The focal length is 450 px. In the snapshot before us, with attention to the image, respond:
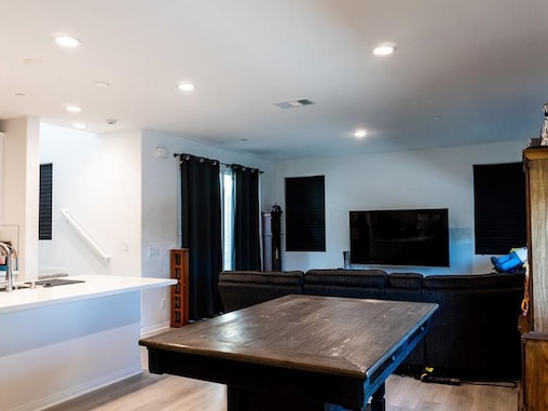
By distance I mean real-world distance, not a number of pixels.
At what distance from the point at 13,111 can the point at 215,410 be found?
3.68 metres

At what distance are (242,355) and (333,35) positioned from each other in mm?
2164

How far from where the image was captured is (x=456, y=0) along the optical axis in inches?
98.7

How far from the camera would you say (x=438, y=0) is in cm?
250

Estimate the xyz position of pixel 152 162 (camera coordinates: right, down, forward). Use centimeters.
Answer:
(-156, -55, 570)

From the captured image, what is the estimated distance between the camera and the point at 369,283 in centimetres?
386

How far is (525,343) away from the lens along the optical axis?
111 inches

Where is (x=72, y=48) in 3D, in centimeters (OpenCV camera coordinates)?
(-136, -107, 301)

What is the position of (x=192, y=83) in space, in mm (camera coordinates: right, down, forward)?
(-697, -1041, 3820)

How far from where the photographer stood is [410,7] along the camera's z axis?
257cm

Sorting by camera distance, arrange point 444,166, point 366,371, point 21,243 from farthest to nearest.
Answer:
point 444,166
point 21,243
point 366,371

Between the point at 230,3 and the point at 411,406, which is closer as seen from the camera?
the point at 230,3

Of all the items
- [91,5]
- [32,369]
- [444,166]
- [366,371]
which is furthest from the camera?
[444,166]

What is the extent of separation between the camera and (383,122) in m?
5.42

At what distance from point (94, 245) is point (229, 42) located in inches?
151

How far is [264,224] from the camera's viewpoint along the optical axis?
8.00 meters

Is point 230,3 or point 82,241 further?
point 82,241

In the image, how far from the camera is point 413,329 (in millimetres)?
2041

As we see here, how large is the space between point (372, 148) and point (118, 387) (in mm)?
5195

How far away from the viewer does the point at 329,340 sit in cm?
184

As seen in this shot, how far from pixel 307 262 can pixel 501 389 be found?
4.84 metres

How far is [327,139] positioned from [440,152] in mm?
2043

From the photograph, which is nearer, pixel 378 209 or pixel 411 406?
pixel 411 406
